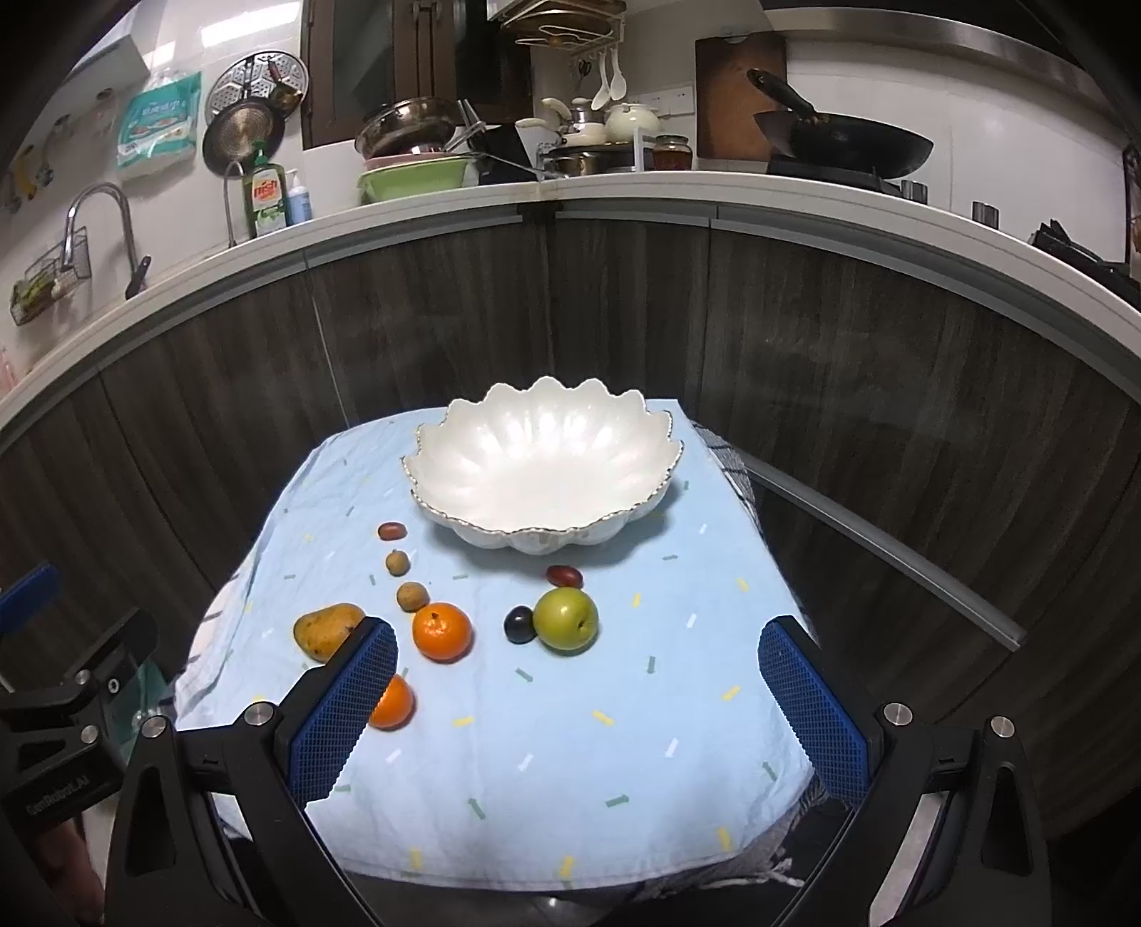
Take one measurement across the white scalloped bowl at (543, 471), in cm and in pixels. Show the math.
Physical span ≈ 27.3 cm
Opposite edges: (410, 485), (682, 445)
Apparent span = √((682 − 410)² + (485 − 445)²) = 275 px
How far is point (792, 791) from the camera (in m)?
0.21
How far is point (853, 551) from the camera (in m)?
0.51
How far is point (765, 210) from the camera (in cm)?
40.3
